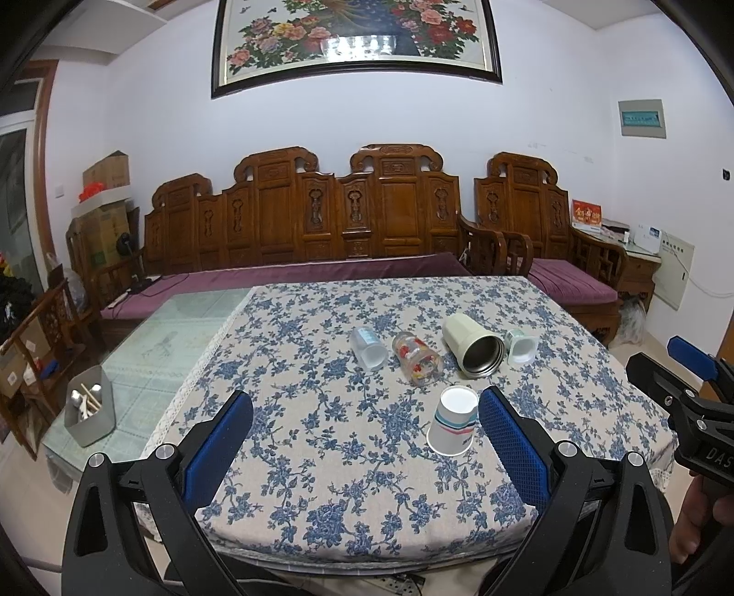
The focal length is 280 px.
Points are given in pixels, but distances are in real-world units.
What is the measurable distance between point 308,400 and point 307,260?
1.212 metres

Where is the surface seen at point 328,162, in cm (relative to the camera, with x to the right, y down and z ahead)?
(-21.8, -86.1, 145.4)

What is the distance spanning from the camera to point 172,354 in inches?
23.28

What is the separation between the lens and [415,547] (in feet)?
0.784

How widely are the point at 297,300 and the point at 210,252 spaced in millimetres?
1127

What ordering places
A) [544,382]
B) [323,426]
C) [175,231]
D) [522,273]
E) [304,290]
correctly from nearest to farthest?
[323,426]
[544,382]
[304,290]
[522,273]
[175,231]

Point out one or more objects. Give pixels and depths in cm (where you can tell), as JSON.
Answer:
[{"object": "carved wooden sofa", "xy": [349, 220], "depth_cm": 151.9}, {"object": "floral tablecloth", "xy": [321, 436], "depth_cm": 39.6}, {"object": "grey utensil holder", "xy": [90, 413]}, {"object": "small white cup", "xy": [522, 347], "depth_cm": 50.4}, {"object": "clear plastic cup", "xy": [368, 350]}, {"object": "white paper cup", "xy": [452, 427], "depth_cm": 32.9}]

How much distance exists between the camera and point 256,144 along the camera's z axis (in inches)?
54.70

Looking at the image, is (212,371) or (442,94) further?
(442,94)

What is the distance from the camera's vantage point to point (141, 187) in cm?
143.8

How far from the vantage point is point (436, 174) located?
1.440 m

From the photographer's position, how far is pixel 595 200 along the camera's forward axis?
4.537ft

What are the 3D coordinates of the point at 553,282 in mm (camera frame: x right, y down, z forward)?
(872, -137, 1103)

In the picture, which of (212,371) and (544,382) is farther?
(212,371)

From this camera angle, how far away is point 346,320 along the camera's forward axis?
710mm

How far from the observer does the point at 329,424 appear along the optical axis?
417 millimetres

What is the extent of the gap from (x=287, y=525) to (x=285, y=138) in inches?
68.68

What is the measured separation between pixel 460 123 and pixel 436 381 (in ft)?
5.114
